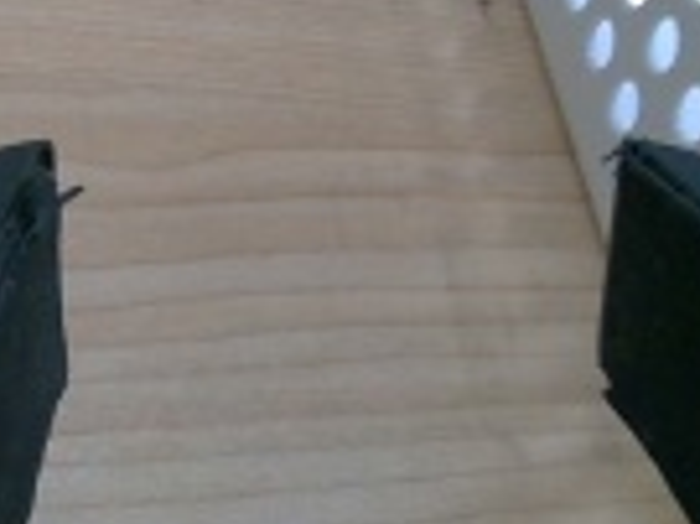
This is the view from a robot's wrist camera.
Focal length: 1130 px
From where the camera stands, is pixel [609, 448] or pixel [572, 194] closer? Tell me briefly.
Pretty sure it's pixel [609, 448].

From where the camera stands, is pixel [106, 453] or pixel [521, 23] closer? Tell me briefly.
Pretty sure it's pixel [106, 453].

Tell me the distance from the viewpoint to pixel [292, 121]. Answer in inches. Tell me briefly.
Estimated at 8.4 inches.

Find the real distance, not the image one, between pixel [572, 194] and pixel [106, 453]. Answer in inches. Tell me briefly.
That's roughly 4.1 inches.

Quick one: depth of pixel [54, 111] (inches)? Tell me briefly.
Approximately 7.8 inches.

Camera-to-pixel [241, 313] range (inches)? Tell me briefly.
Close to 7.3 inches.

